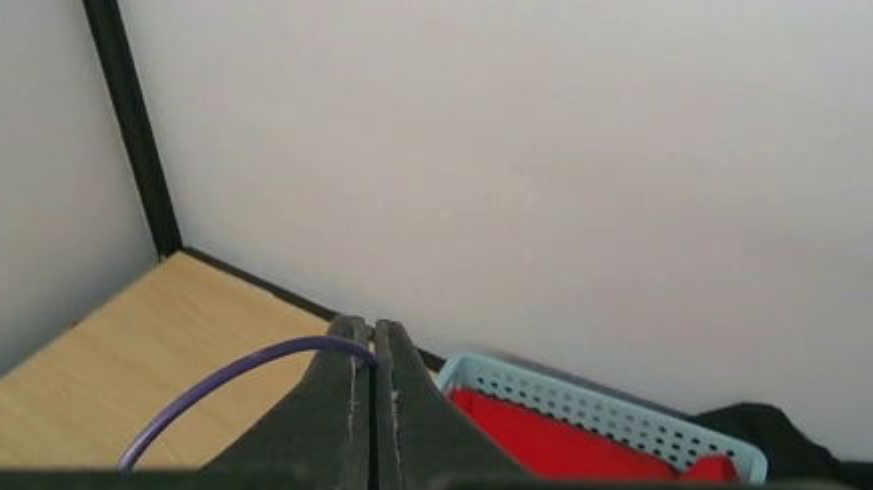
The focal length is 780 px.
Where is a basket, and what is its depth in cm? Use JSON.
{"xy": [669, 438], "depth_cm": 71.2}
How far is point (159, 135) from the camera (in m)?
0.997
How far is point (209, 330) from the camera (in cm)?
95.1
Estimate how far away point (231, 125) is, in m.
0.897
